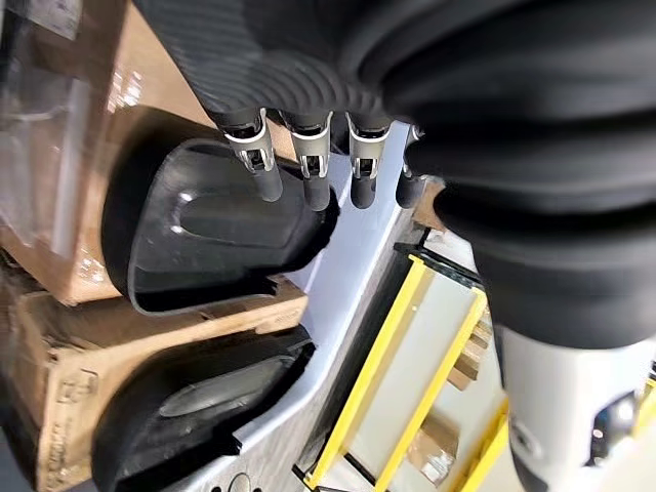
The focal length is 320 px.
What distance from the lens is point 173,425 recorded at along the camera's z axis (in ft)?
1.094

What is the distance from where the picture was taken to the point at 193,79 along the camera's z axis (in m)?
0.087

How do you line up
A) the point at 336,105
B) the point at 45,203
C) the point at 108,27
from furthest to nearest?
1. the point at 45,203
2. the point at 108,27
3. the point at 336,105

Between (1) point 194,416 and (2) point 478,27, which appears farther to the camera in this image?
(1) point 194,416

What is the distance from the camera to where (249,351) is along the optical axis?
394mm

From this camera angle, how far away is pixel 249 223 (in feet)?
1.199

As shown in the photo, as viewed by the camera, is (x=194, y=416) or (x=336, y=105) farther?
(x=194, y=416)

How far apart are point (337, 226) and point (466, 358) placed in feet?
3.418

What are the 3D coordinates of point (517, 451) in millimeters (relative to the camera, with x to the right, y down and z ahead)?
(43, 44, 76)

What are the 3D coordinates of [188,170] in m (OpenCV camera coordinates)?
(-0.129, -0.082, 0.282)

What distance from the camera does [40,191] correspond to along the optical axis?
0.874 feet

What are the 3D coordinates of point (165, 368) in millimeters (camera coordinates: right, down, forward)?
(-173, 106, 330)

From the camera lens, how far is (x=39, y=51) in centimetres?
24.4

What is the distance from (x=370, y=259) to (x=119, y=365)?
0.330 metres

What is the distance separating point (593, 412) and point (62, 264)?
35.4 cm

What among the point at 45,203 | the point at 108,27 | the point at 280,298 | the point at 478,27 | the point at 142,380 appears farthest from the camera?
the point at 280,298

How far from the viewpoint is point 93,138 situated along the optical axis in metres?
0.243

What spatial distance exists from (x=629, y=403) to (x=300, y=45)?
0.096m

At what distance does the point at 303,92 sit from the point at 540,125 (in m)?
0.058

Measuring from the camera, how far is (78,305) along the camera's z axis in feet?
0.987

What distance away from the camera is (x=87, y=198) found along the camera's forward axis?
0.834ft

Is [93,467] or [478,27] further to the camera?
[93,467]

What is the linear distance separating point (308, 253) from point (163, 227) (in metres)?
0.207
